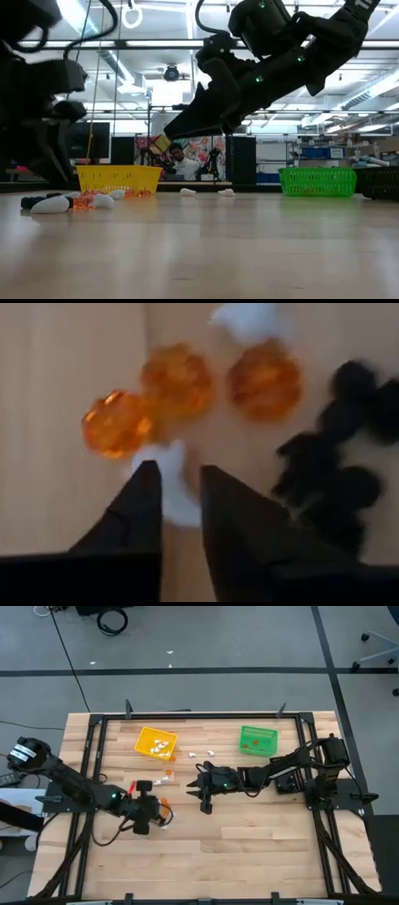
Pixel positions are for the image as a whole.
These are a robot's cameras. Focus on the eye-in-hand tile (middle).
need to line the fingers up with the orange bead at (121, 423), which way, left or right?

Left.

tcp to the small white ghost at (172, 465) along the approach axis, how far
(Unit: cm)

1.9 cm.

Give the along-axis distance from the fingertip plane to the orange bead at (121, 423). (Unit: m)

0.026 m.

